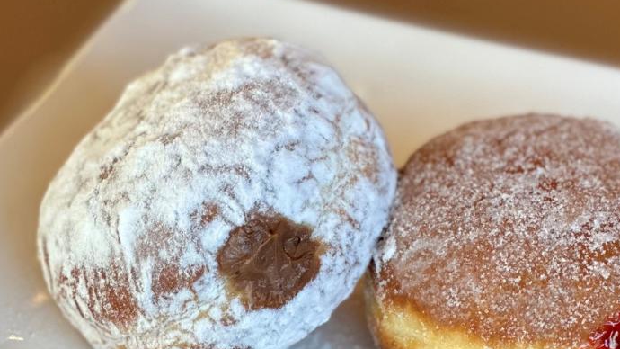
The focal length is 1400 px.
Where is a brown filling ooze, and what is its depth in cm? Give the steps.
Location: (269, 260)
Edge pixels: (226, 280), (316, 238)
Size in the image = √((316 − 226)² + (280 − 238)²) = 99 px
Real size ≈ 2.5 cm
Depth = focal length × real size ÷ size in the image = 1400 × 2.5 ÷ 99 = 35.4 cm
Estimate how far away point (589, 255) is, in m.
0.361
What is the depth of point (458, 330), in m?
0.360
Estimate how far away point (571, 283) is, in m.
0.357
